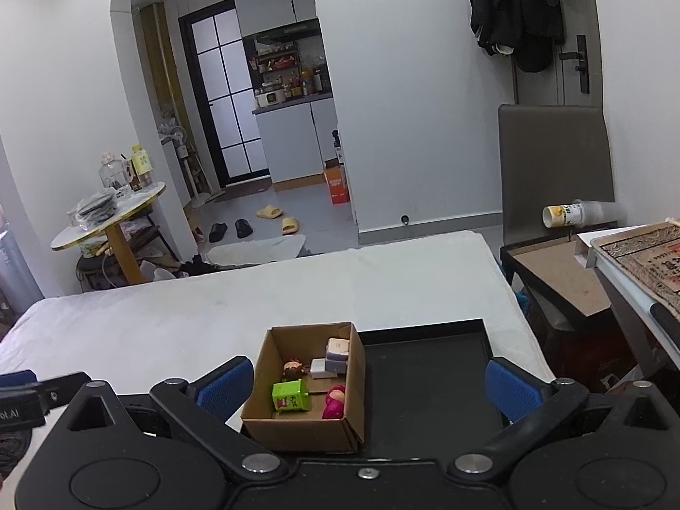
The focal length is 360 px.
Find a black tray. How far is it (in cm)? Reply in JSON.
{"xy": [431, 379], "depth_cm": 59.2}
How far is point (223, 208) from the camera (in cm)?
296.7
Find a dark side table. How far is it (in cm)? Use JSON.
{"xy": [567, 282], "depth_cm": 76.0}
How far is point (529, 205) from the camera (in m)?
0.972
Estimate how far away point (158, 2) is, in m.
2.297
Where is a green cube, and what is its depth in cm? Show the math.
Position in the image: (290, 397)
Opposite edges: (271, 399), (309, 394)
Size in pixels = √((309 − 271)² + (399 − 394)²) = 38 px
Real size ≈ 6.1 cm
Distance from the camera = focal length × real size / size in pixels = 360 × 6.1 / 38 = 57.8 cm
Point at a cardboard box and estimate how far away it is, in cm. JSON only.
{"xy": [305, 430], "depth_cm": 44.7}
